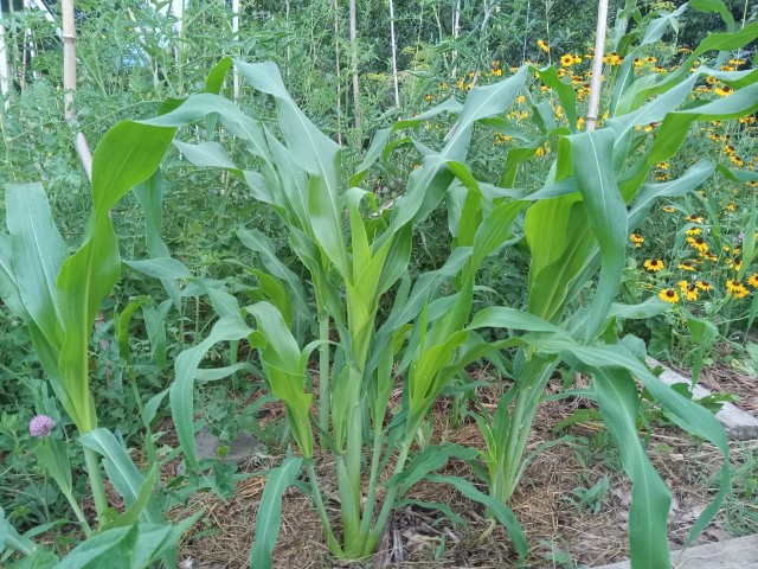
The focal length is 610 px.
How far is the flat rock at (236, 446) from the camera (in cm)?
188.0
